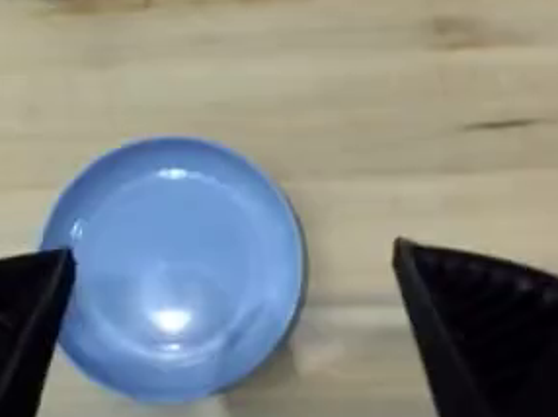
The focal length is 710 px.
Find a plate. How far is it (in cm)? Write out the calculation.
Location: (172, 265)
Edge pixels: (150, 139), (202, 395)
Span in the image = √((202 - 150)² + (395 - 139)²) = 261 px
Real span ≈ 17.5 cm
Distance from the camera = focal length × real span / span in the image = 710 × 17.5 / 261 = 47.6 cm
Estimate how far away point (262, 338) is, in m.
0.47
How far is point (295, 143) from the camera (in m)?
0.51
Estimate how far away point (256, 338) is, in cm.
47.3
